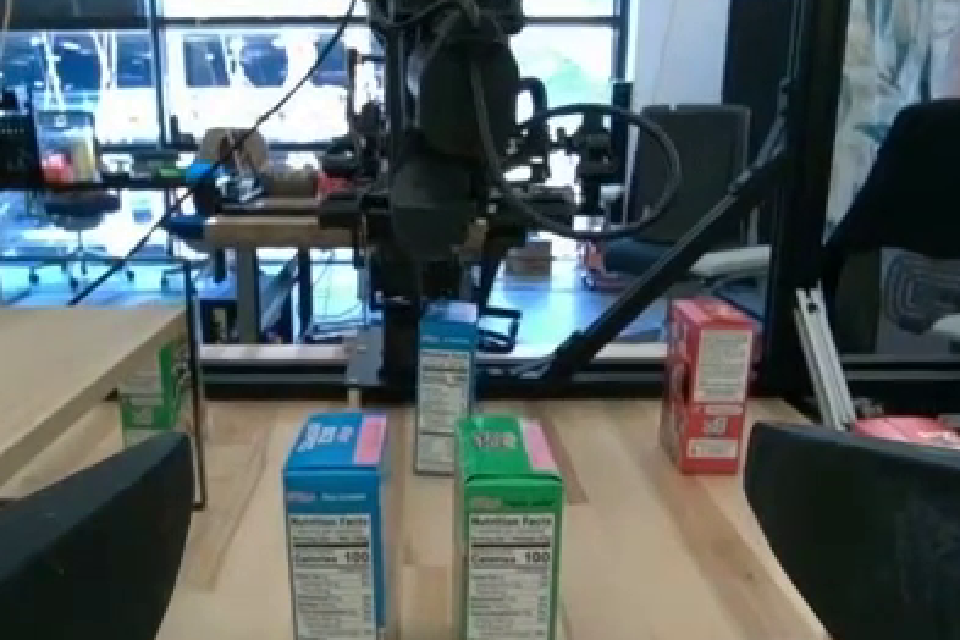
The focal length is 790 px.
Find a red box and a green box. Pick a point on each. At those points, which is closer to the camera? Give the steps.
Red box: pixel (697, 431), depth ≈ 61.9 cm
Green box: pixel (509, 487), depth ≈ 34.4 cm
Depths: 34.4 < 61.9
Answer: green box
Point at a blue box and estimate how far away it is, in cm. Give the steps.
Pixel: (340, 467)
Edge pixels: (289, 561), (386, 558)
Apparent size = √((386 - 289)² + (561 - 558)²) = 97 px
Physical size ≈ 4.5 cm
Distance = focal length · physical size / apparent size = 790 · 4.5 / 97 = 36.6 cm
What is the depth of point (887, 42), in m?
3.232
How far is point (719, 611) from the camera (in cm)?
45.7
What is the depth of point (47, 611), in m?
0.071
